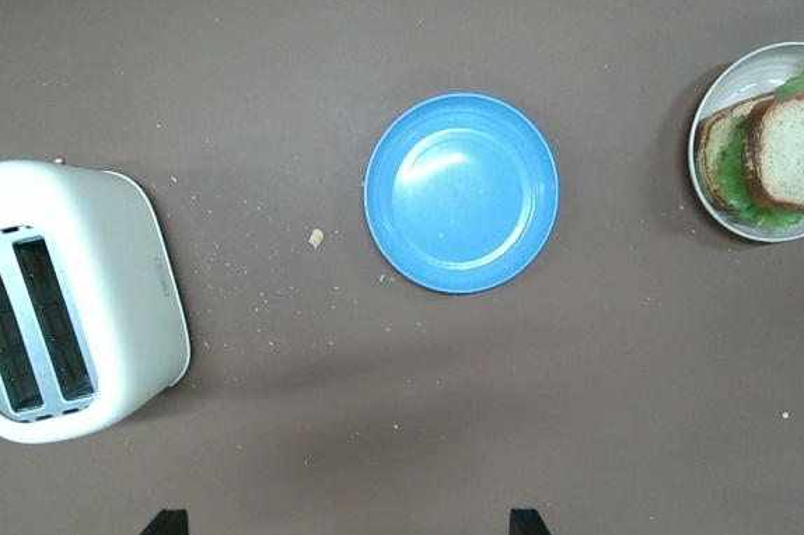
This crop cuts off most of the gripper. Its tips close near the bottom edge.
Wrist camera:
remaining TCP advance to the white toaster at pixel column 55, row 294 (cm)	27.2
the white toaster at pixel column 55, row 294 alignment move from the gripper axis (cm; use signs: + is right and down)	(-25.4, -5.5)
